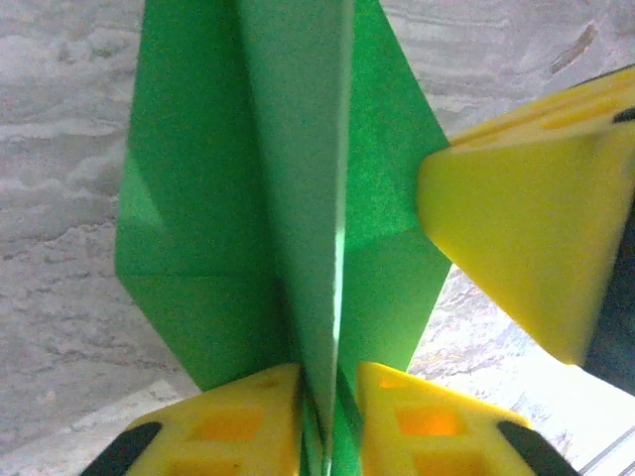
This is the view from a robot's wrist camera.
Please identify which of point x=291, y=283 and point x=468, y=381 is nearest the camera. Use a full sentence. Of point x=291, y=283 and point x=468, y=381, the camera is closer to point x=291, y=283.
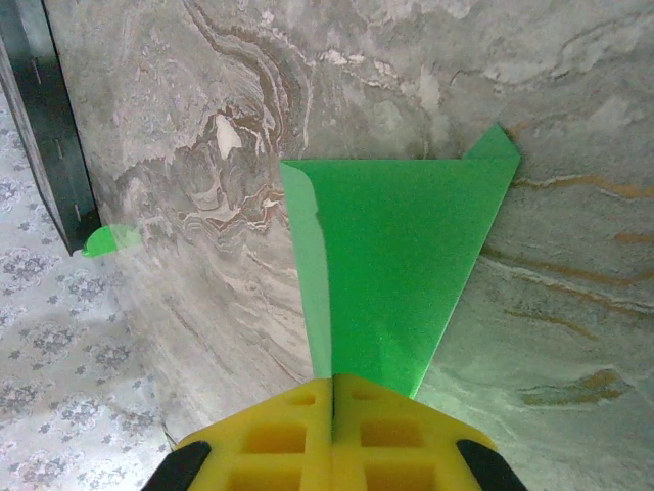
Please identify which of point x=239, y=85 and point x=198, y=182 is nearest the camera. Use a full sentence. Of point x=239, y=85 and point x=198, y=182, the camera is closer to point x=239, y=85.
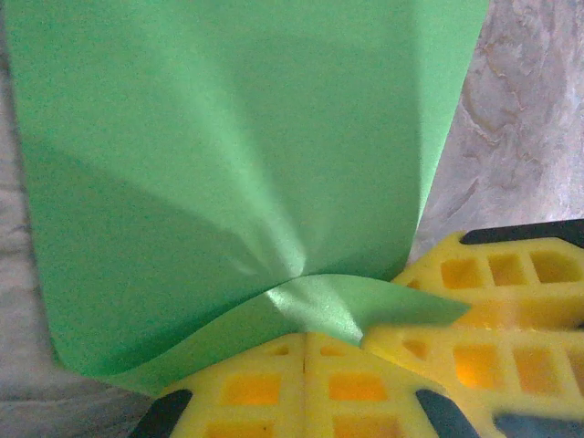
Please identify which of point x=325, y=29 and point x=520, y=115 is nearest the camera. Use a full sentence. Of point x=325, y=29 and point x=520, y=115, the camera is closer to point x=325, y=29.
